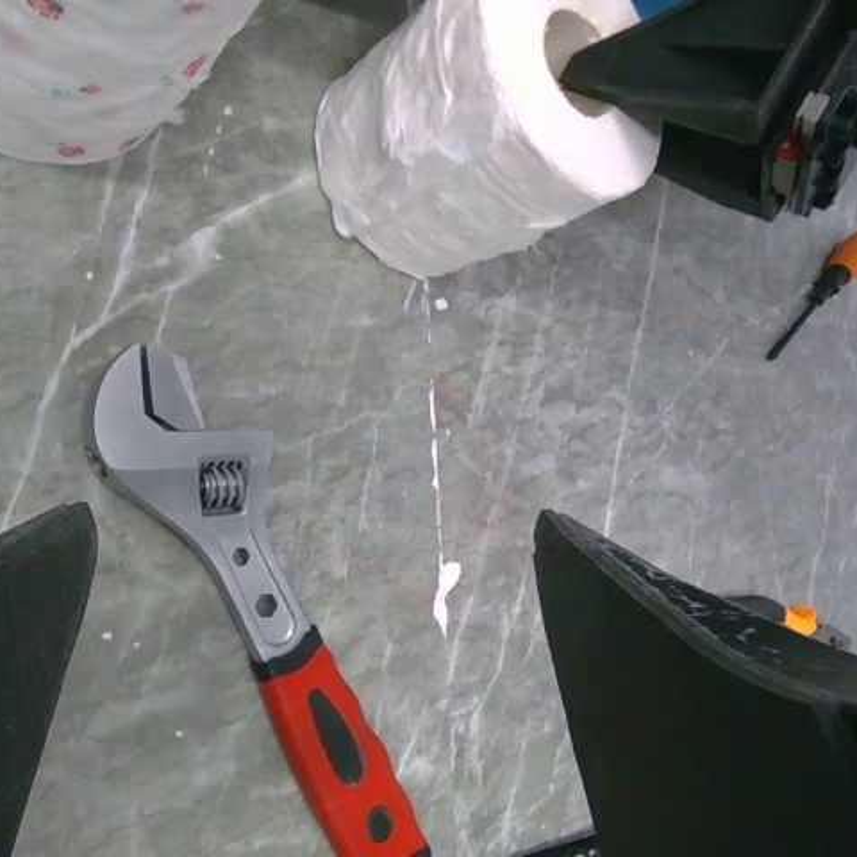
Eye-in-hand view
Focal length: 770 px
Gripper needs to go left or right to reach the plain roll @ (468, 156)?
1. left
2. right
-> 2
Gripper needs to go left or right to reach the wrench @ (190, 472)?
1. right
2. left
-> 2
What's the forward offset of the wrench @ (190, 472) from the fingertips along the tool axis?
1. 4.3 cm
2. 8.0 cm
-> 2
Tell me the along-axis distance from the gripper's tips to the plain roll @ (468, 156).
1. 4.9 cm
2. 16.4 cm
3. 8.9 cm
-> 2
